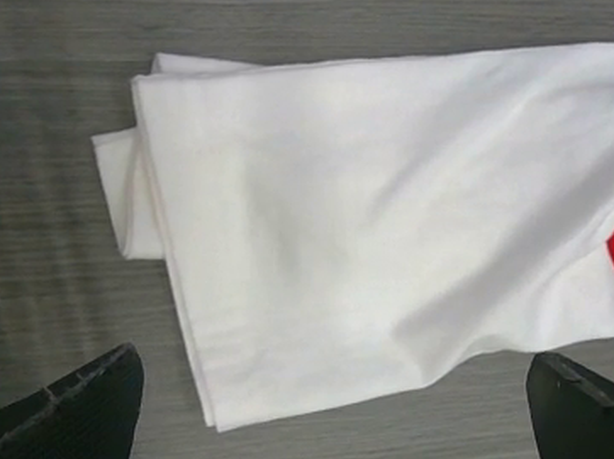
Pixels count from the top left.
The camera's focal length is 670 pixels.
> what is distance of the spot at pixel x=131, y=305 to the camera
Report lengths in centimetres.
Roughly 30.9 cm from the viewpoint.
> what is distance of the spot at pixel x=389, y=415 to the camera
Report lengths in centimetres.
Roughly 33.1 cm.
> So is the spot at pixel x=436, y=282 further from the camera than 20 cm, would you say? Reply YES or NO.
YES.
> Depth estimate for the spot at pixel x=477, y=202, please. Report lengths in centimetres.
I'd estimate 32.9 cm.
